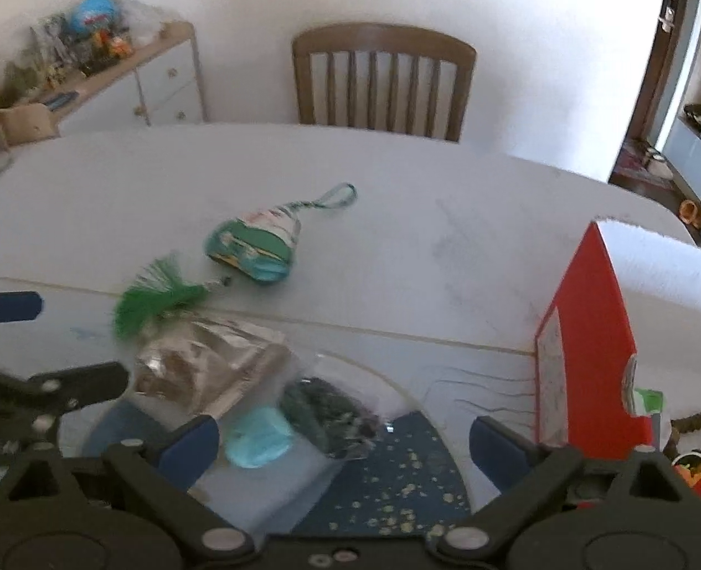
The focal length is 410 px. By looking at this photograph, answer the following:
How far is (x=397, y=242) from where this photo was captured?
1.145ft

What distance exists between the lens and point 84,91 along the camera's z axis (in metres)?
0.667

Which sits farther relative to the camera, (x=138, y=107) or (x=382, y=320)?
(x=138, y=107)

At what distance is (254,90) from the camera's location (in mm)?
1128

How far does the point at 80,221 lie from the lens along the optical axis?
383 millimetres

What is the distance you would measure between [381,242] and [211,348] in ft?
0.583

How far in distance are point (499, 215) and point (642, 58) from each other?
1.005 meters

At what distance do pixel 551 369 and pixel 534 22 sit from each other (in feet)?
3.431

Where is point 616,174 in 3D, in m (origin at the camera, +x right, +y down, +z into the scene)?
(1.614, -0.717, 2.093)

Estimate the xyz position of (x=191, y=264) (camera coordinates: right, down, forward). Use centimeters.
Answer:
(-13.3, -1.9, 33.0)

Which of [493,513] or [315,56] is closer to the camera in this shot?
[493,513]

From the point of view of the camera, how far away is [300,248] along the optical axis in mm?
343

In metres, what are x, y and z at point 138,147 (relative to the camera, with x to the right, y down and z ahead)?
(-0.286, -0.195, 0.492)

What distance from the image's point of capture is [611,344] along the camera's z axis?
0.161 meters

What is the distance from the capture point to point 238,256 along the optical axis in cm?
29.3

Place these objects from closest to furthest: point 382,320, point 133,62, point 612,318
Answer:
point 612,318, point 382,320, point 133,62

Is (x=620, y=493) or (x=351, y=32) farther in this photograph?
(x=351, y=32)

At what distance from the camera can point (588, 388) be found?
17.3 centimetres

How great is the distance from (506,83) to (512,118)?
11.1cm

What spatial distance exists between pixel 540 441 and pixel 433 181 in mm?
285

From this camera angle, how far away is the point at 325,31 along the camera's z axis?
2.931ft

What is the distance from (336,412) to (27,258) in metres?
0.378

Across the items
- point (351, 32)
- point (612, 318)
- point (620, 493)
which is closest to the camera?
point (620, 493)
